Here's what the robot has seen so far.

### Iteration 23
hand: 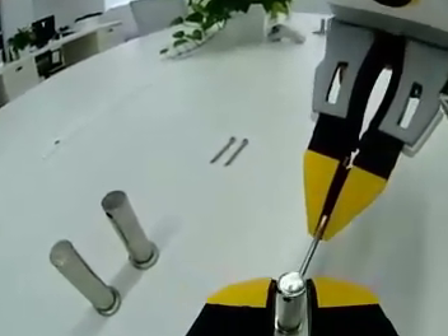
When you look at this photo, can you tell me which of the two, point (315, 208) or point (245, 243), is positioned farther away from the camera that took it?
point (245, 243)
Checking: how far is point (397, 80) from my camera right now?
11.8 centimetres

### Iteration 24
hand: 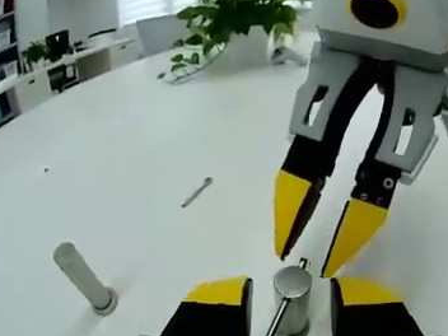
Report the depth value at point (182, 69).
82.0 centimetres
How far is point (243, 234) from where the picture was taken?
24.3 centimetres
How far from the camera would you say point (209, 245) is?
23.8 centimetres
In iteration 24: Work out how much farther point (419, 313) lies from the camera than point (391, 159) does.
2.4 centimetres
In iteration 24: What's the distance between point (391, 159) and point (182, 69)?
80.0 centimetres
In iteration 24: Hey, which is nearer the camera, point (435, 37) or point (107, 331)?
point (435, 37)
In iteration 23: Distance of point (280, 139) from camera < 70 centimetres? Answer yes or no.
yes
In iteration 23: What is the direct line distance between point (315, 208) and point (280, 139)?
19.5 centimetres
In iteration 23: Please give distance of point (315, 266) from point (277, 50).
67.3 centimetres
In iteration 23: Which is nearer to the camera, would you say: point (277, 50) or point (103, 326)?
point (103, 326)
